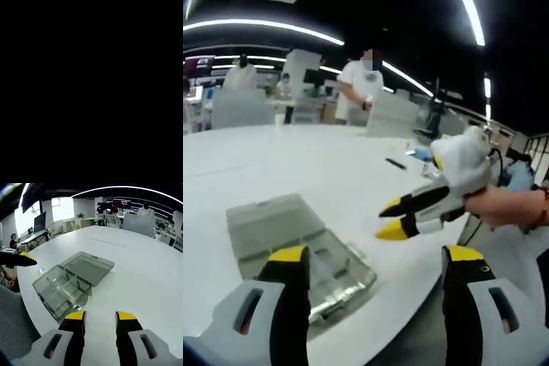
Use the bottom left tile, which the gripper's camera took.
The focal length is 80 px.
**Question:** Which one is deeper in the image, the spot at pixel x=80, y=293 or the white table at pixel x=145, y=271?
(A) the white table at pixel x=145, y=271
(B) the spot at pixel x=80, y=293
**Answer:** A

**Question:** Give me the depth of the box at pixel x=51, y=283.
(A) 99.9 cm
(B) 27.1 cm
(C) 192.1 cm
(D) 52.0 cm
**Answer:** B

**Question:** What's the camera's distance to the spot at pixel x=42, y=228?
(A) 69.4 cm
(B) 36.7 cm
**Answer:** A

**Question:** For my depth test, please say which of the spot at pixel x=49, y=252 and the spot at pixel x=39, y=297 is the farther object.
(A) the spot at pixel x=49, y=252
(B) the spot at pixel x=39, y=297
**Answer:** A

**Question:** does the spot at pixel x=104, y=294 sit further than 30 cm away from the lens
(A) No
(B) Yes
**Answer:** A

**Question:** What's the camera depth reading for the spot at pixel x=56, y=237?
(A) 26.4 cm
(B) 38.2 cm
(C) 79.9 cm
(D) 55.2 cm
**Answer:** C

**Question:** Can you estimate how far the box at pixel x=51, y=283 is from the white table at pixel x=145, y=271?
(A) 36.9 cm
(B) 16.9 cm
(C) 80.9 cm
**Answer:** A

